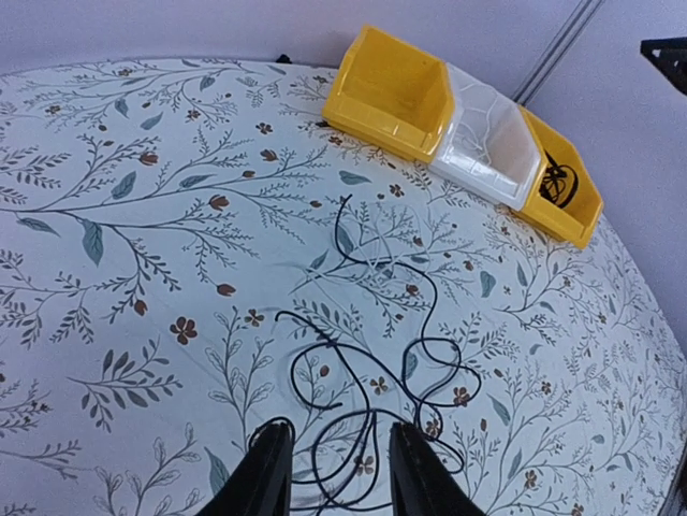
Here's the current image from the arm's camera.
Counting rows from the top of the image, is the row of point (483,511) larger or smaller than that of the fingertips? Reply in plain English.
The row number is larger for point (483,511).

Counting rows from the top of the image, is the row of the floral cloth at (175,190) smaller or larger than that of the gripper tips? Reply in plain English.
The row number is smaller for the floral cloth at (175,190).

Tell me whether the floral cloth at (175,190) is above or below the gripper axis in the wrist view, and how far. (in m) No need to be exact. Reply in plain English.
0.02 m up relative to the gripper axis.

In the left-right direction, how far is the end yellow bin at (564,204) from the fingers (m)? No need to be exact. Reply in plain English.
About 0.28 m right.

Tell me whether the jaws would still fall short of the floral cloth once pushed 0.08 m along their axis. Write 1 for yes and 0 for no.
1

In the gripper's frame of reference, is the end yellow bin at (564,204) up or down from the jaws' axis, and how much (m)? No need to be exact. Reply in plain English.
It's 0.03 m down in the gripper's frame.

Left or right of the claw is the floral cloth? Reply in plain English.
Left, that's it.

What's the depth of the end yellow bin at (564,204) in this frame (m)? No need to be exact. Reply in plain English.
Looks like 0.40 m.

